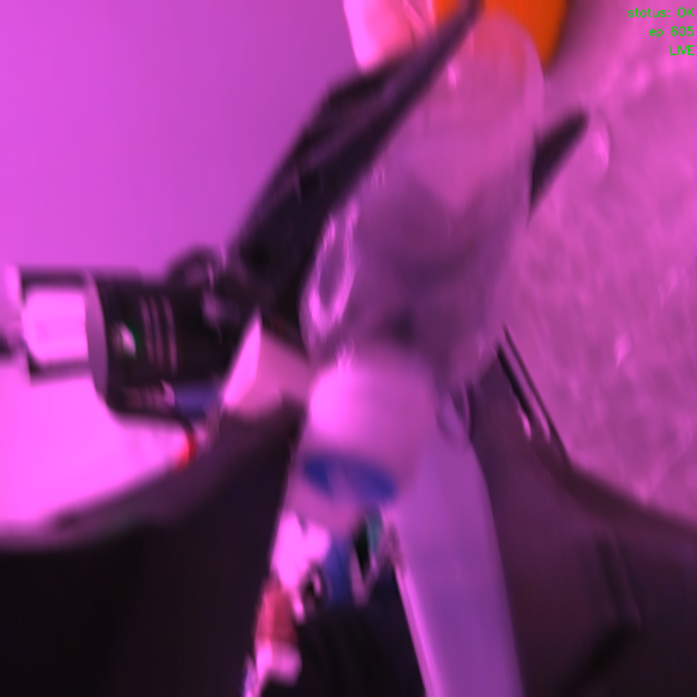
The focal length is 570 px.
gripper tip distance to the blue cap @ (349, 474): 26mm.
